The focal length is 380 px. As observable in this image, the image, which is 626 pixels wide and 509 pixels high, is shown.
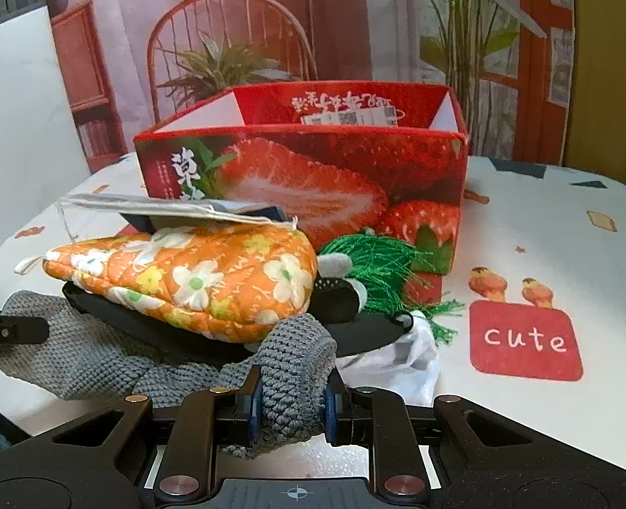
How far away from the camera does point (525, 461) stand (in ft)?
0.185

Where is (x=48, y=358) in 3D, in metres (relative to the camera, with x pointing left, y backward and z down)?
(0.172, -0.201, 0.064)

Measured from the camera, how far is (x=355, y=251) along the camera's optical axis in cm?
29.8

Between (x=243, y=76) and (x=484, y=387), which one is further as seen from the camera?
(x=243, y=76)

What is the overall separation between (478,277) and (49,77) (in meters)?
1.404

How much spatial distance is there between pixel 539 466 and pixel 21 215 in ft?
5.017

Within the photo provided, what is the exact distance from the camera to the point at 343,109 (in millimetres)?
503

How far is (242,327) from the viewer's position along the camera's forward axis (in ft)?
0.661

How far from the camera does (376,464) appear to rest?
0.061 m

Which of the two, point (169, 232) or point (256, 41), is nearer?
point (169, 232)

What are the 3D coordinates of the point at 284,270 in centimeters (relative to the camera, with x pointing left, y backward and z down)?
(1.6, -21.7, 0.9)

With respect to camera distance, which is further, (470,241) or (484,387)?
(470,241)

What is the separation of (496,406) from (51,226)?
2.060 feet

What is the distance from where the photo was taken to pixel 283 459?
20.9 centimetres

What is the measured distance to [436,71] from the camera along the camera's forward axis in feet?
2.199

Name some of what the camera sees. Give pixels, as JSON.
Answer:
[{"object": "crumpled white cloth", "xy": [398, 359]}]

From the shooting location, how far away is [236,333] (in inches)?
7.96

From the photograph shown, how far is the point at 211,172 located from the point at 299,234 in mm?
144
